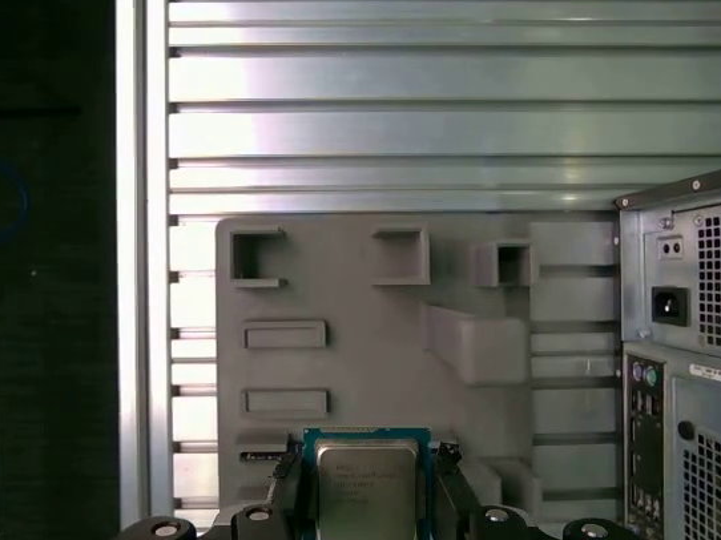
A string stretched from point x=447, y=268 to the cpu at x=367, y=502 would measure 23.7 cm.
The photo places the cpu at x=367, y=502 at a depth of 15.0 cm.
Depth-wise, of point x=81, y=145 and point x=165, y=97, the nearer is point x=165, y=97.
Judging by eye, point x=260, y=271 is 36.3 cm from the camera.
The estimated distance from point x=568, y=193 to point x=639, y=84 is 9.5 cm.
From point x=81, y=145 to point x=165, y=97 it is 97.6 cm.
